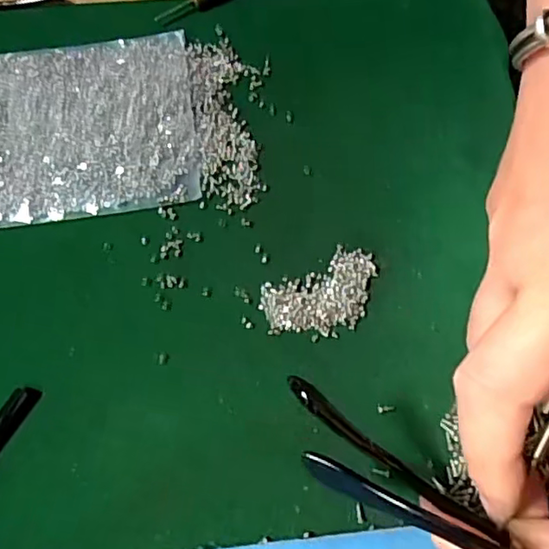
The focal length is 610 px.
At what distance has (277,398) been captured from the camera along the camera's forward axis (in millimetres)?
211

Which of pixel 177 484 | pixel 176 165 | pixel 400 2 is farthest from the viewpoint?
pixel 400 2

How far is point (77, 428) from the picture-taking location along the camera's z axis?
0.21 meters

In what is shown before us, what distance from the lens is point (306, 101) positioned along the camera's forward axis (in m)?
0.26

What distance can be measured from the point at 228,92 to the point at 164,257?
84 mm

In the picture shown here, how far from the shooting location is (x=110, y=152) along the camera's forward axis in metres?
0.24

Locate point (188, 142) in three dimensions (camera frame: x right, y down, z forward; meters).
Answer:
(-0.036, -0.055, 0.250)

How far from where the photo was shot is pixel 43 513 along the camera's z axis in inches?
7.67

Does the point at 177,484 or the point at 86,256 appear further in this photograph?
the point at 86,256

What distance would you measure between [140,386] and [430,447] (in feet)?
0.33

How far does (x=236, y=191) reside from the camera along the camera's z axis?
9.58 inches

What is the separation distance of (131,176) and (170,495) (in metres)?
0.12

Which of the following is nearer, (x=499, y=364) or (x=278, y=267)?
(x=499, y=364)

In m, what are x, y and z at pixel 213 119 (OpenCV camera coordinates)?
(-0.026, -0.067, 0.257)

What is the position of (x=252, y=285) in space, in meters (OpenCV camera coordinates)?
(-0.008, 0.004, 0.227)

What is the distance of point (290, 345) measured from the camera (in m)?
0.22

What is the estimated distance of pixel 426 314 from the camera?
225mm

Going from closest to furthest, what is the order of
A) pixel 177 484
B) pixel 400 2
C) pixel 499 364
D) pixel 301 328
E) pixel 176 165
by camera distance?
1. pixel 499 364
2. pixel 177 484
3. pixel 301 328
4. pixel 176 165
5. pixel 400 2

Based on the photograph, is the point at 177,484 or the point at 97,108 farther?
the point at 97,108

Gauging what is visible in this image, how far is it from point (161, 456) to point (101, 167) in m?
0.12

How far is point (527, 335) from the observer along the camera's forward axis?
5.75 inches

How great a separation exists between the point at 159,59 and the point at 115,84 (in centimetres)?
2.5

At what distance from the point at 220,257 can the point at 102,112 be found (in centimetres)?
8.4
